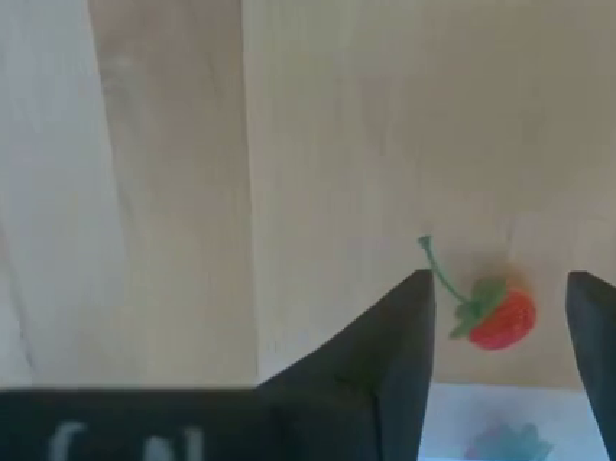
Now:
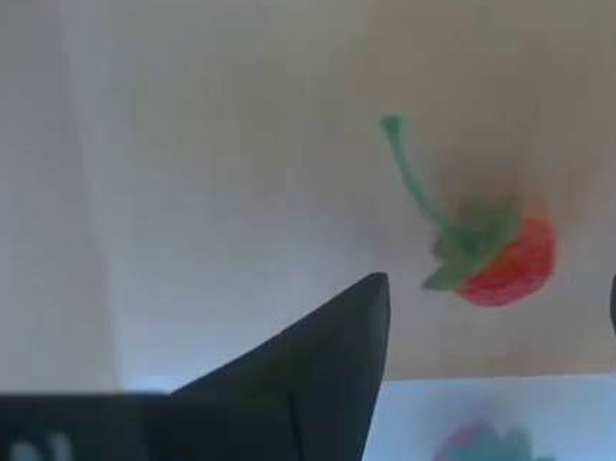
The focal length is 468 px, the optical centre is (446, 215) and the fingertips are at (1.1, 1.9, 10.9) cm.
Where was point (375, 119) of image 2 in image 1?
[415, 238]
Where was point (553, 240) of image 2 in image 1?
[530, 305]
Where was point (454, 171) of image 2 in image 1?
[465, 263]
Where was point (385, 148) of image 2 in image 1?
[421, 254]
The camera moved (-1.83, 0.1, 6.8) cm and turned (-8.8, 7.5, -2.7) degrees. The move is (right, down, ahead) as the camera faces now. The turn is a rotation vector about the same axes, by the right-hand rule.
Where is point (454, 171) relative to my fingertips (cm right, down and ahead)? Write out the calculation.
In image 1: (465, 263)
Lens distortion: small
With the camera's turn undone = (465, 263) rotated by (8.8, -7.5, 2.7) degrees = (403, 190)
Parallax in x = 403 - 454 = -51 px
Pixels from centre = 403 - 446 = -43 px
Depth = (focal length * move right - pixels from centre * move ahead) / parallax = (468 * (-1.83) - (-43) * 6.8) / (-51) = (-856.44 - (-292.4)) / (-51) = -564.04 / (-51) = 11.1 cm
Right of the camera = (x - centre x) * depth / focal length = (454 - 446) * 11.1 / 468 = 0.2 cm
Down from the camera = (y - centre y) * depth / focal length = (171 - 215) * 11.1 / 468 = -1.0 cm
From the fingertips = (right, down, depth) - fingertips = (0.2, -1.0, 11.1) - (1.1, 1.9, 10.9) = (-0.9, -2.9, 0.2) cm
Between the fingers? no
